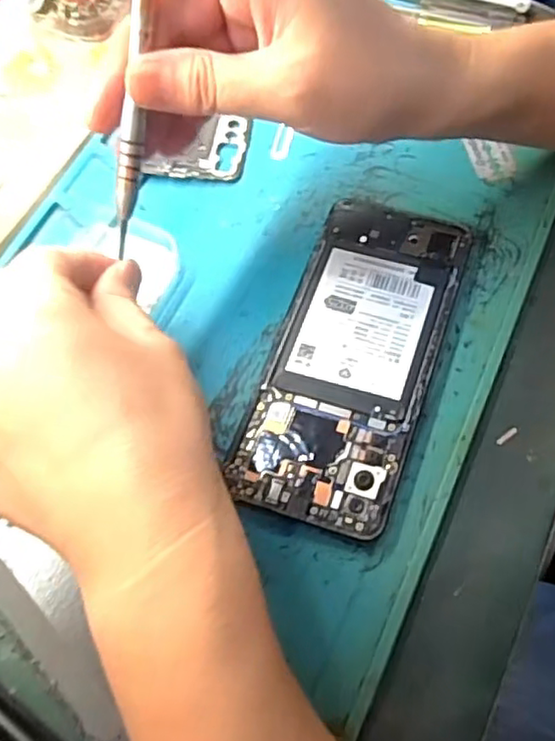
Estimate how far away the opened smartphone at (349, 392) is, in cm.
29.3
